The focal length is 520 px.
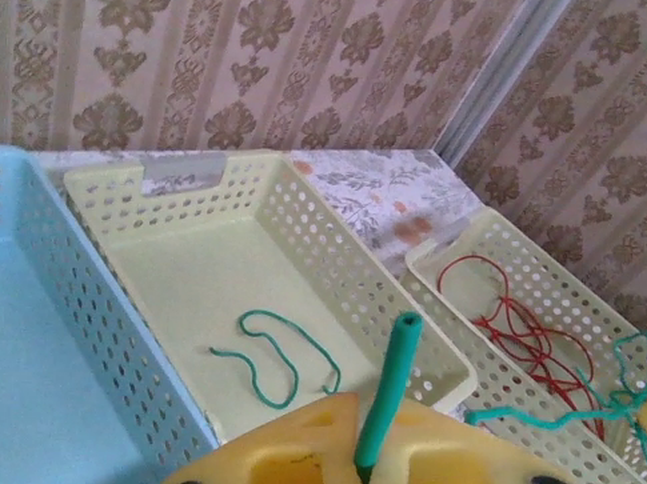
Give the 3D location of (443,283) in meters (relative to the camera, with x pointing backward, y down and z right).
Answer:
(-0.611, 0.049, 0.143)

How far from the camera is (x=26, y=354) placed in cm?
36.5

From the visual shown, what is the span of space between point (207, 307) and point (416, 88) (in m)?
0.486

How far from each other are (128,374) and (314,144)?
469 mm

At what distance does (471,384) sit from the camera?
395 mm

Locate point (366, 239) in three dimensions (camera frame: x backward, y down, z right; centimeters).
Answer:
(-62.1, -0.3, 5.2)

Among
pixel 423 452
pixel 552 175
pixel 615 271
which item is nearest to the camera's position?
pixel 423 452

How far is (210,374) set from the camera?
0.407m

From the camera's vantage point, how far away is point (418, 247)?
0.500 m

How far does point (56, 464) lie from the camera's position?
32.5 cm

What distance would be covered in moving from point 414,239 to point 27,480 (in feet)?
1.551

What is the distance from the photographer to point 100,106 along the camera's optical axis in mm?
526

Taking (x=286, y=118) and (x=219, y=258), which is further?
(x=286, y=118)

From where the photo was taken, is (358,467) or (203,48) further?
(203,48)

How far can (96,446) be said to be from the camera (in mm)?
341

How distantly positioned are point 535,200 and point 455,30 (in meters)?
0.292

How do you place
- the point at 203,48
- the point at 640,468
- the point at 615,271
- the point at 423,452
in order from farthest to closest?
the point at 615,271 > the point at 203,48 > the point at 640,468 > the point at 423,452

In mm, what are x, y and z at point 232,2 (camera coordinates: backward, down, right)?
(-515, -238, -89)

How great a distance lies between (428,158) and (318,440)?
811mm

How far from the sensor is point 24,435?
33.0 cm

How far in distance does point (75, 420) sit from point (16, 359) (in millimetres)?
59

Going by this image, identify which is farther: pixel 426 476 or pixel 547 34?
pixel 547 34

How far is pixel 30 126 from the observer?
1.653ft
